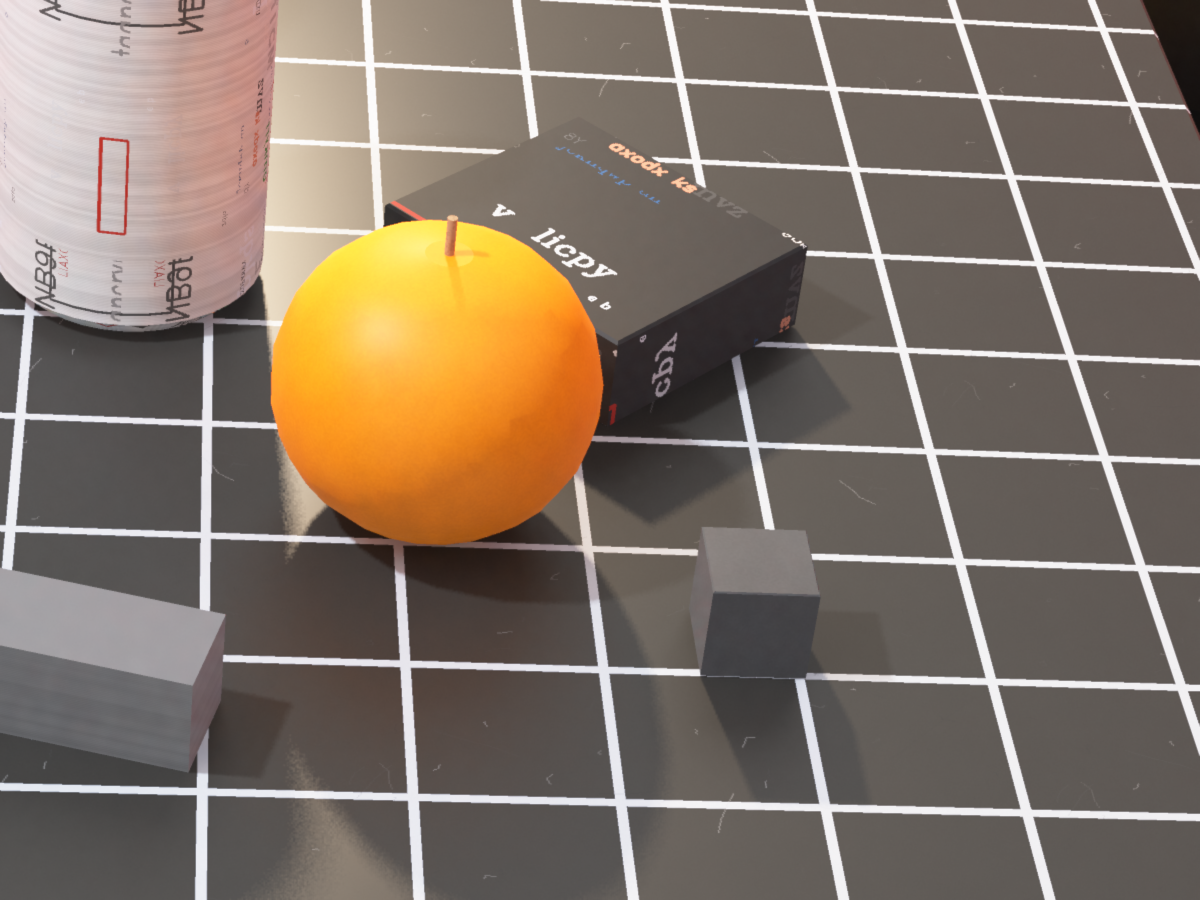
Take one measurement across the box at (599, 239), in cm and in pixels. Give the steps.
True size ≈ 9.0 cm
Edge pixels: (502, 152), (730, 358)
Apparent size = √((730 − 502)² + (358 − 152)²) = 307 px
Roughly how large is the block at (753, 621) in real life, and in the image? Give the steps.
True size ≈ 3.6 cm
Edge pixels: (752, 676), (757, 529)
Apparent size = √((757 − 752)² + (676 − 529)²) = 147 px
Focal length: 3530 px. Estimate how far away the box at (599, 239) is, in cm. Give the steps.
Depth = focal length × true size ÷ apparent size = 3530 × 9.0 ÷ 307 = 103.5 cm
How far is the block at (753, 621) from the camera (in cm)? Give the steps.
Depth = focal length × true size ÷ apparent size = 3530 × 3.6 ÷ 147 = 86.4 cm
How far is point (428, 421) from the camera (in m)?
0.837
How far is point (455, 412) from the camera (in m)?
0.837
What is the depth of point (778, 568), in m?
0.849
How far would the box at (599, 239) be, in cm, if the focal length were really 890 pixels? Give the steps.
Depth = focal length × true size ÷ apparent size = 890 × 9.0 ÷ 307 = 26.1 cm
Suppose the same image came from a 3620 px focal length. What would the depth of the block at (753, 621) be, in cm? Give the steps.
Depth = focal length × true size ÷ apparent size = 3620 × 3.6 ÷ 147 = 88.7 cm
